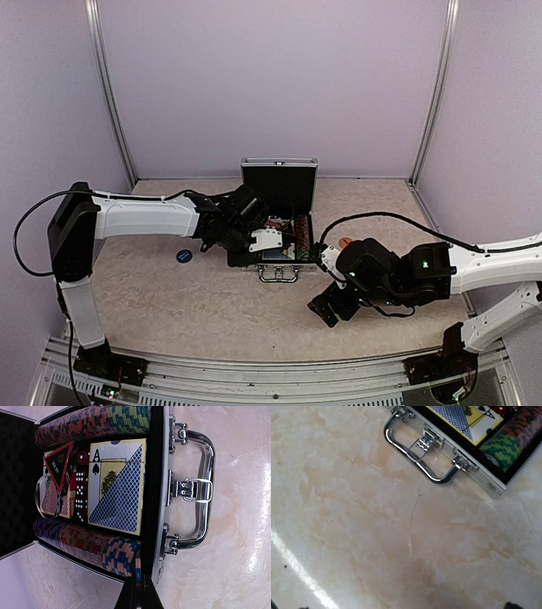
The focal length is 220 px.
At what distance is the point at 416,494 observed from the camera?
242 millimetres

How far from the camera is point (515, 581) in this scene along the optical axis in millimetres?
217

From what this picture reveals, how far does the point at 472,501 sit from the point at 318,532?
17.6 cm

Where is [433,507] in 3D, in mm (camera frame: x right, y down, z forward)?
(33, 0, 238)

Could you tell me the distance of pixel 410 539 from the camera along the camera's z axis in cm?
22.8

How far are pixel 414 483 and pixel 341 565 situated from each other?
12.0cm

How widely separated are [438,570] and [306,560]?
0.141 meters

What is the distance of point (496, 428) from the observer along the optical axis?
242 mm

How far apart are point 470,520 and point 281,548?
0.700ft

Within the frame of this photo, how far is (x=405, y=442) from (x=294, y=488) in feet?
0.478

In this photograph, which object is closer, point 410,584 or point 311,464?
point 410,584

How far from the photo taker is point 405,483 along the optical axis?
245 millimetres

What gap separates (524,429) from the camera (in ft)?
0.727

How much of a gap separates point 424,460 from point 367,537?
0.111 m

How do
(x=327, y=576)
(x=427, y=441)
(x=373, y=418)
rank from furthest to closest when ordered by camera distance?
(x=373, y=418) → (x=427, y=441) → (x=327, y=576)

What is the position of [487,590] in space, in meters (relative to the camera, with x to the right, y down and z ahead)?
(0.090, 0.089, 0.214)

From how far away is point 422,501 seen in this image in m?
0.240

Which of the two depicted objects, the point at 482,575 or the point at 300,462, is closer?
the point at 482,575

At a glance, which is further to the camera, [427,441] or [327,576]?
[427,441]

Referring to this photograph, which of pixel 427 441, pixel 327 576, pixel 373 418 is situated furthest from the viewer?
pixel 373 418

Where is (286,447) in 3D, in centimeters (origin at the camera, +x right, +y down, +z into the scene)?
(-15.4, -7.8, 25.4)

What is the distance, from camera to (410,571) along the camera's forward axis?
218mm

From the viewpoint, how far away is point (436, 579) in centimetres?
21.7
